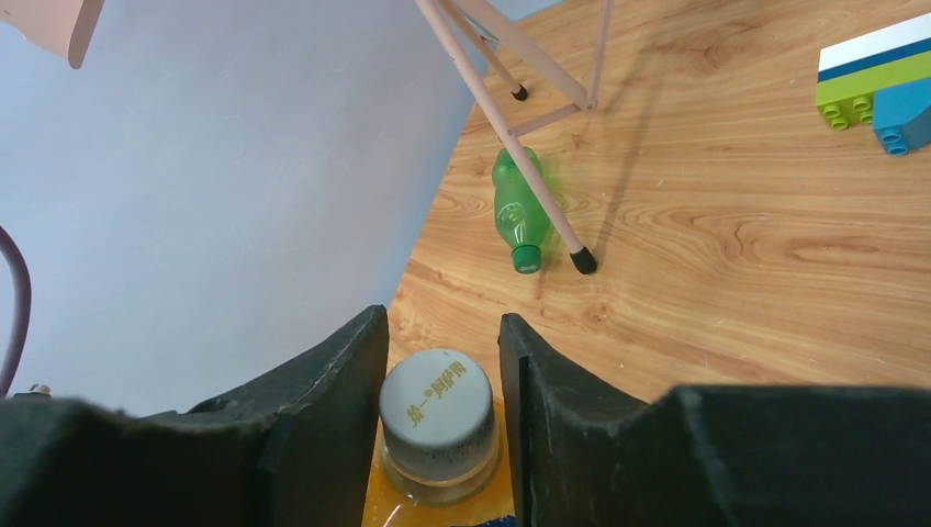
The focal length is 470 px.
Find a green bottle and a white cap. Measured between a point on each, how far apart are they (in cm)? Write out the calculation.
Green bottle: at (522, 220), depth ~ 51.1 cm
White cap: at (435, 403), depth ~ 11.9 cm
Offset in the image plane ~ 10.8 cm
Depth offset = 51.1 - 11.9 = 39.2 cm
Total distance = sqrt(offset in the image plane**2 + depth offset**2) = sqrt(10.8**2 + 39.2**2) = 40.7 cm
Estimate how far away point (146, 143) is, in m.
0.61
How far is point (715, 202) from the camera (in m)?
0.39
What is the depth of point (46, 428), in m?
0.03
